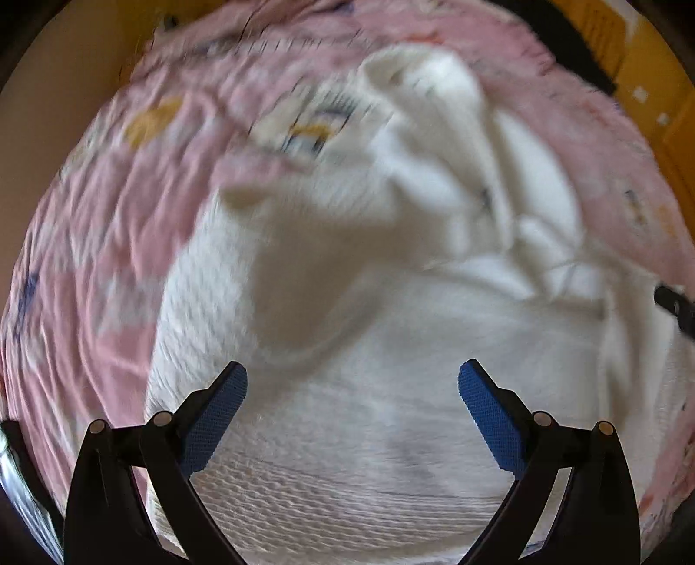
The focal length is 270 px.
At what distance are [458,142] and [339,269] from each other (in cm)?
18.2

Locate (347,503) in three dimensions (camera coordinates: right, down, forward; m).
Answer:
(-0.002, 0.146, 0.131)

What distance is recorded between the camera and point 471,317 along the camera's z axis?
175mm

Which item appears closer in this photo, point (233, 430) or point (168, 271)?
point (233, 430)

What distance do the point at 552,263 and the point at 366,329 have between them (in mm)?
171

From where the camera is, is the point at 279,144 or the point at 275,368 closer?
the point at 275,368

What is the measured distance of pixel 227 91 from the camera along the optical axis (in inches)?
11.72

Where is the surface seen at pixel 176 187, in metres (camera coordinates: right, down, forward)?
(-0.184, -0.103, 0.222)

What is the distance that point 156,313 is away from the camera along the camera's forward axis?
0.168 meters

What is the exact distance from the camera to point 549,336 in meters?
0.169

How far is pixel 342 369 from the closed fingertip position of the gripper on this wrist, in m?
0.038

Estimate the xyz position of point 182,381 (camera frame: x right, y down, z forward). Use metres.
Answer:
(-0.098, 0.057, 0.125)

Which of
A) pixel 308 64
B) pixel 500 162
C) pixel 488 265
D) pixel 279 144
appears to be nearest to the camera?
pixel 488 265

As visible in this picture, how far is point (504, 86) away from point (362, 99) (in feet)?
0.989

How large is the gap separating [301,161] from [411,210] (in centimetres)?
11.9

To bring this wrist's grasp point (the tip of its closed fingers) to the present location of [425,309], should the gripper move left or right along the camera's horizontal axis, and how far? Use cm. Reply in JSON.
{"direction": "right", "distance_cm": 5.3}

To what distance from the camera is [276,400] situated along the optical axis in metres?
0.154

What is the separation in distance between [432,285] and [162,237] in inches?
9.31

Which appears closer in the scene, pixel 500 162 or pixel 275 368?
pixel 275 368

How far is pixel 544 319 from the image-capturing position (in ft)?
0.567

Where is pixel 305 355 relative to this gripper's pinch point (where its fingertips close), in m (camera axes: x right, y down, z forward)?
(-0.027, 0.009, 0.025)

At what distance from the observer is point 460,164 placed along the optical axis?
0.680 feet

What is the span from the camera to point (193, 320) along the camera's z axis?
126 millimetres

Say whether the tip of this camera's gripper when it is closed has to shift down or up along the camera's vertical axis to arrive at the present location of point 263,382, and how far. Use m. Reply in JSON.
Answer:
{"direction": "down", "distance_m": 0.027}

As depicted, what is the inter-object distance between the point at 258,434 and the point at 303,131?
0.290 meters

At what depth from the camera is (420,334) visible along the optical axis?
0.172 meters

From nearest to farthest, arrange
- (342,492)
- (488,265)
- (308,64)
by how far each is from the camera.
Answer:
(342,492) → (488,265) → (308,64)
